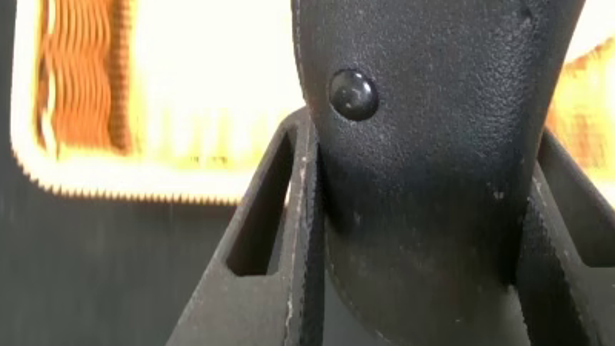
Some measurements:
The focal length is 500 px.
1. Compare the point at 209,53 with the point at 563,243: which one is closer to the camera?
The point at 563,243.
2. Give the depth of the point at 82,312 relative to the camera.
Approx. 28.4 centimetres.
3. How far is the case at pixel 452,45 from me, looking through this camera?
Approx. 7.6 centimetres.
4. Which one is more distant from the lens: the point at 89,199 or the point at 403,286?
The point at 89,199.
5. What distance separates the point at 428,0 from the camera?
Approx. 7.3 centimetres.
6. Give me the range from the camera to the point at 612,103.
Approx. 25.2 centimetres.
